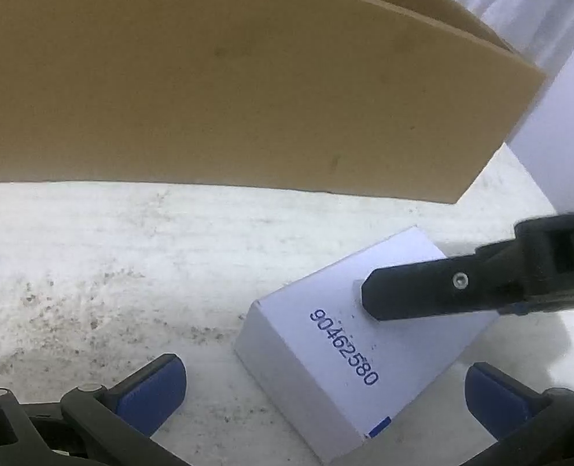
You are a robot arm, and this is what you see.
**Question:** What's the camera's distance to the spot at pixel <498, 398>? Roughly is fine.
**Answer:** ~100 millimeters

**Question:** depth from camera for the spot at pixel <202, 94>
Roughly is fine.
**Answer:** ~210 millimeters

**Question:** Let me check the distance from the spot at pixel <498, 398> to the spot at pixel <507, 2>. Roughly is fine.
**Answer:** ~847 millimeters

**Question:** From this vantage point, how far off is the spot at pixel <25, 329>? Roughly is fine.
**Answer:** ~168 millimeters

**Question:** Find the distance between the spot at pixel <154, 261> and the camera. Roughly is fine.
**Answer:** ~216 millimeters

**Question:** how far away is the spot at pixel <489, 266> from the camera in this shot
Roughly is fine.
**Answer:** ~135 millimeters

**Question:** Which would the camera see as farther away: the spot at pixel <170, 226> or the spot at pixel <507, 2>?
**Answer:** the spot at pixel <507, 2>

